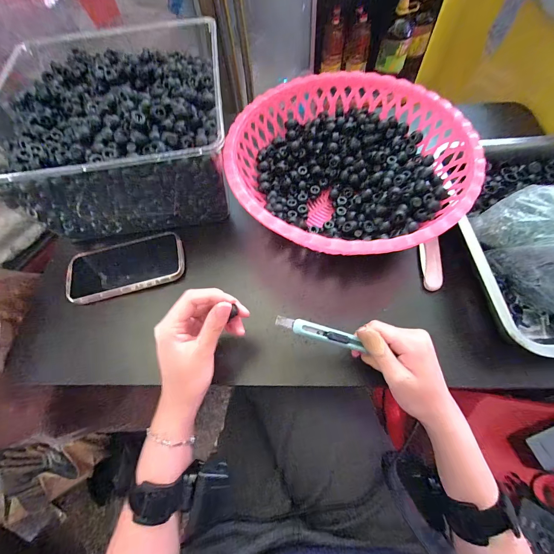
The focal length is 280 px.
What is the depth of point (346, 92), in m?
0.340
